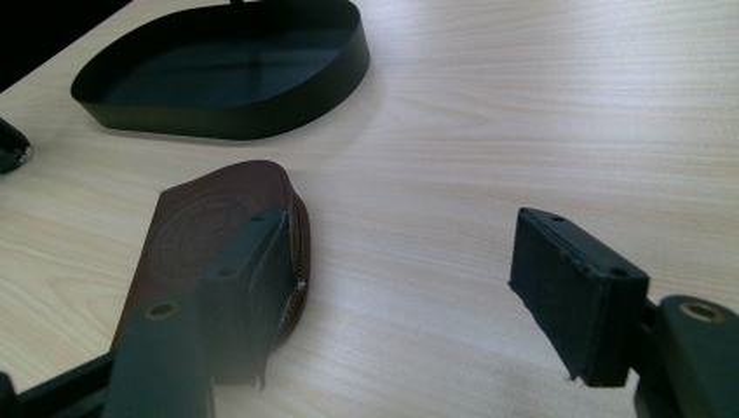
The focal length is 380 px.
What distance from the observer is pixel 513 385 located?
5.33 inches

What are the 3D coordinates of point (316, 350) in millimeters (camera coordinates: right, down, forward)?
(-23, 61, 162)

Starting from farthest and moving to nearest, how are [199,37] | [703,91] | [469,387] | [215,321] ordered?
[199,37] → [703,91] → [469,387] → [215,321]

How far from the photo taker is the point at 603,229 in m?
0.16

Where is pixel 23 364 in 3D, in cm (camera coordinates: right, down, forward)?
(-18.0, 8.1, 19.6)

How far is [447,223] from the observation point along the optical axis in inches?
7.31

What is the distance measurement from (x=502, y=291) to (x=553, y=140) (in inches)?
3.67

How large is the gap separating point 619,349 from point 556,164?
13.9 centimetres

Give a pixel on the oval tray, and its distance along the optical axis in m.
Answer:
[262,112], 0.252 m

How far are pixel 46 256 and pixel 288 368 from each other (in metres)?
0.20

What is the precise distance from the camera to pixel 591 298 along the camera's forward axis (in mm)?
68

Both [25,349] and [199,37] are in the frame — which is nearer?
[25,349]

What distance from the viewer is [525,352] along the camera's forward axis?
14.1 cm

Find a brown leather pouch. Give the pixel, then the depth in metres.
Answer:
[204,223], 0.190 metres

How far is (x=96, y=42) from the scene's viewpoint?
1.678ft

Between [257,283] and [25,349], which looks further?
[25,349]

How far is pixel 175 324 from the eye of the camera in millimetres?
61

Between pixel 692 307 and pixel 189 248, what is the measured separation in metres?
0.18

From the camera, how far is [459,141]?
0.22 meters
